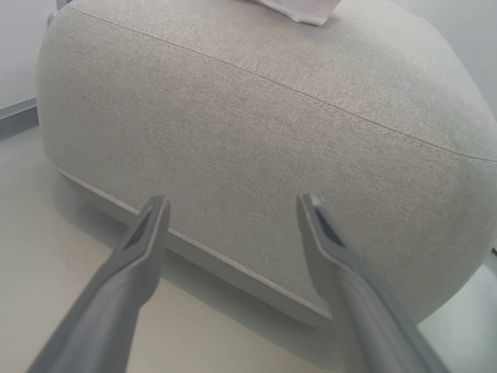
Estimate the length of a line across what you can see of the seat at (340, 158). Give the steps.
Real span ≈ 51.4 cm
Opposite edges: (62, 7), (494, 242)
Apparent span = √((494 − 62)² + (242 − 7)²) = 492 px
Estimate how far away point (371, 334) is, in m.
0.06
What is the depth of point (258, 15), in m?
0.36
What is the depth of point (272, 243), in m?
0.34
